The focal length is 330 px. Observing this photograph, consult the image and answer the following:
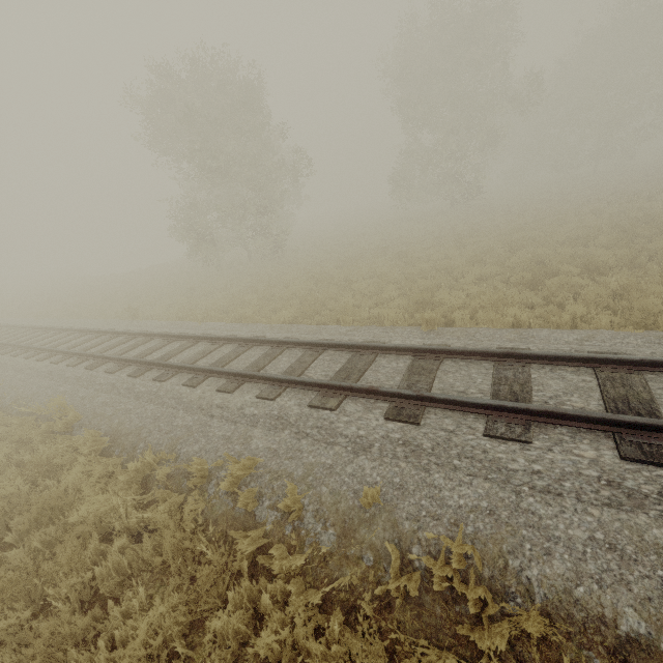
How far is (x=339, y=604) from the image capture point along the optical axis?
136 inches

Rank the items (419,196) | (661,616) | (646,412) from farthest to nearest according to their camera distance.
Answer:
(419,196) > (646,412) > (661,616)

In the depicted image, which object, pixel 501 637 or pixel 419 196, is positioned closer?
pixel 501 637

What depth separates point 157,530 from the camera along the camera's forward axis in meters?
4.55

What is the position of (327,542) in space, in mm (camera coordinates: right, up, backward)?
(-42, -2449, -3852)

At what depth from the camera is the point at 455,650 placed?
292 centimetres

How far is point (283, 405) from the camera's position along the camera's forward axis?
5895mm

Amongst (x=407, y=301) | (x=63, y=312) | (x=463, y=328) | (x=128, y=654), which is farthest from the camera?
(x=63, y=312)

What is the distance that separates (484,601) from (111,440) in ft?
21.5

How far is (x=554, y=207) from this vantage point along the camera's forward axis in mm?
22234

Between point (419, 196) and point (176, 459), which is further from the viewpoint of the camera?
point (419, 196)

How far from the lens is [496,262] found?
12.1 meters

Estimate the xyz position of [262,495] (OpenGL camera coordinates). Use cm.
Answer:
(-94, -224, -452)

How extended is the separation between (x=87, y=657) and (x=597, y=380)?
702 centimetres

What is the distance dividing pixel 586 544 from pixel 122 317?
18.2m

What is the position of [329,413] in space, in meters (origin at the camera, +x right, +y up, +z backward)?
(-0.03, -1.35, -5.43)

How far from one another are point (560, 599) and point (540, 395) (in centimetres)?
267

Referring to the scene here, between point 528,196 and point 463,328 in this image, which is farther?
point 528,196

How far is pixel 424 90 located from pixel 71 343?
2877 cm

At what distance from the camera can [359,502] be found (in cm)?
398

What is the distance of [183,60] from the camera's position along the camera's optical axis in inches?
776

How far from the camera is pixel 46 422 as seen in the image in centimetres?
746
